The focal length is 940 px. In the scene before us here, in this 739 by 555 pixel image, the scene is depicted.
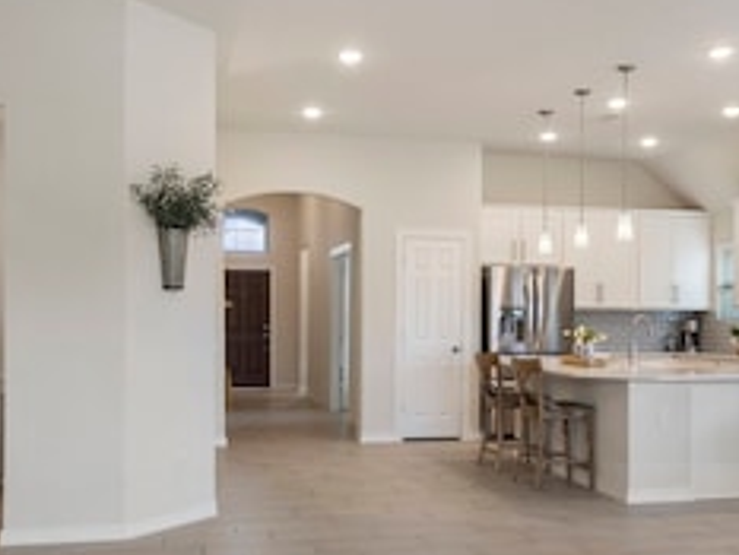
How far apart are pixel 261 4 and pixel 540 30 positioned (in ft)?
5.49

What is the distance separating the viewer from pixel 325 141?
348 inches

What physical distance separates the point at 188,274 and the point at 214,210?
43 cm

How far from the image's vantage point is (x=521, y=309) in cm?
908

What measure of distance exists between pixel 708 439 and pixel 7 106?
4.76 m

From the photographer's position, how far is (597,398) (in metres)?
6.61

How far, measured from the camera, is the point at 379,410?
29.2ft

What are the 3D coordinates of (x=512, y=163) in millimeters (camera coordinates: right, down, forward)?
(1521, -1190, 9963)

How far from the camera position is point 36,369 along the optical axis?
4885mm

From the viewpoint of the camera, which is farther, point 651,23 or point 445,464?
point 445,464

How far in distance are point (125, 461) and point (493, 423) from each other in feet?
12.0

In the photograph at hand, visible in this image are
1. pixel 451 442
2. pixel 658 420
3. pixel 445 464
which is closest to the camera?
pixel 658 420

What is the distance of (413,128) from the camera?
8612 mm

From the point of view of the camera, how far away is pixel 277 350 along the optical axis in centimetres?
1350

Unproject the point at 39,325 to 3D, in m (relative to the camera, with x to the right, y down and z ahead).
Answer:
(-1.71, 0.26, 4.90)

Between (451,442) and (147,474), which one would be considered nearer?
(147,474)

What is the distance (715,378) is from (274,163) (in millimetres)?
4403

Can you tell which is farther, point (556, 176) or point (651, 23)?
point (556, 176)

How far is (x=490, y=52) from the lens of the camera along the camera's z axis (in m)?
6.13

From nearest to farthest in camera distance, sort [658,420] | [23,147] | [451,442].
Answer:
1. [23,147]
2. [658,420]
3. [451,442]

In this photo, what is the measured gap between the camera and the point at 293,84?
6983 mm

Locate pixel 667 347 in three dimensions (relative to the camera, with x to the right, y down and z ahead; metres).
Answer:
(3.27, 0.78, 10.16)

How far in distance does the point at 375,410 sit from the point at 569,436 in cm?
250
